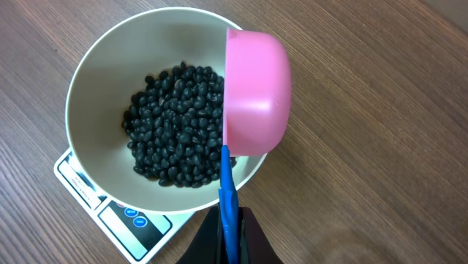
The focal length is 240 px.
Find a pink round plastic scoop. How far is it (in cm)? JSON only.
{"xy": [251, 92], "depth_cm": 12.5}
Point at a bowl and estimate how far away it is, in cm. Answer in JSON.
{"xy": [88, 81], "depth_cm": 19.9}
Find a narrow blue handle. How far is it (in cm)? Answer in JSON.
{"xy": [227, 198], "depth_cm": 7.9}
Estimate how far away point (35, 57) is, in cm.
30.8
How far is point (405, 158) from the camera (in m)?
0.271
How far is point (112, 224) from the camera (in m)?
0.251
